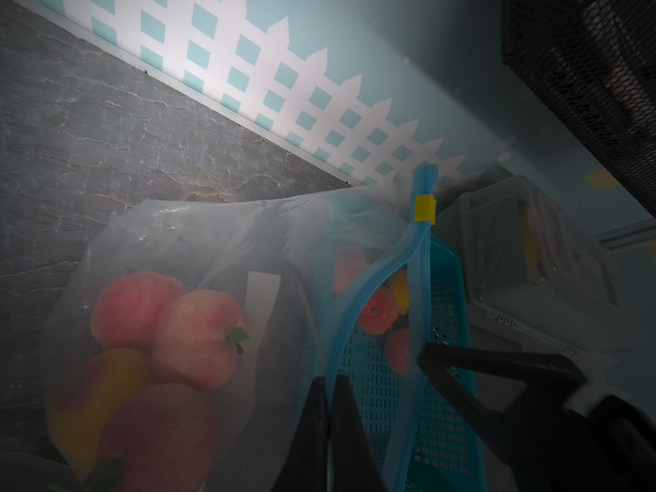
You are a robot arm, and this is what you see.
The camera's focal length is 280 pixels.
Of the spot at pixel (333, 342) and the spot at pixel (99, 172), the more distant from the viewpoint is the spot at pixel (99, 172).
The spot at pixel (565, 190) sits 0.561 m from the camera.
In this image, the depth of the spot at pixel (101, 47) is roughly 0.385 m.
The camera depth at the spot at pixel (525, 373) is 0.146 m.
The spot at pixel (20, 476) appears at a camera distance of 0.230 m.
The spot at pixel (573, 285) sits 0.428 m from the camera.
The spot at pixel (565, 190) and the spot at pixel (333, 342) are 0.689 m apart.
